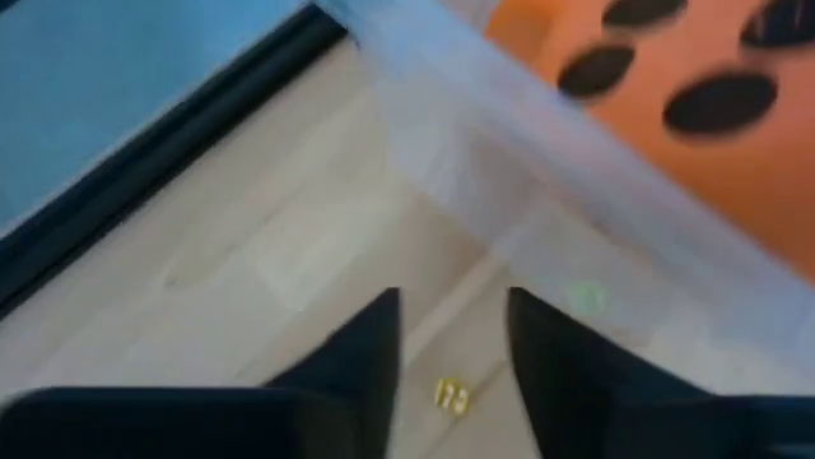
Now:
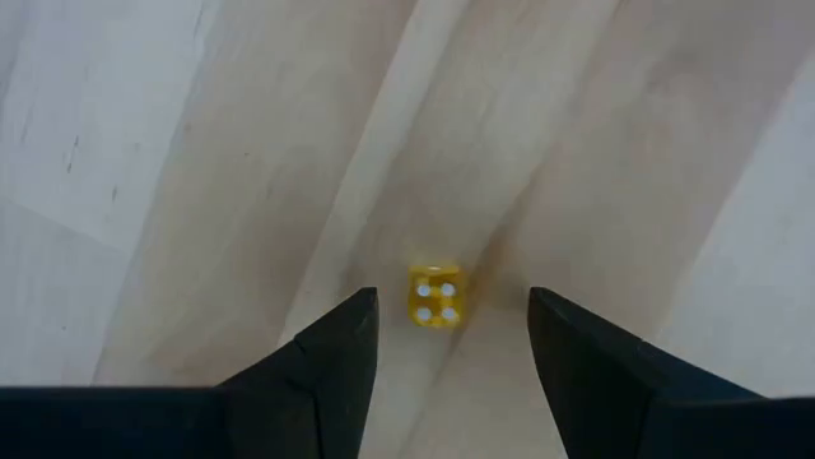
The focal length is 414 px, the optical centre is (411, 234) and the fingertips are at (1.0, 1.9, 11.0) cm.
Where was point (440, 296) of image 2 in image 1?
[455, 397]
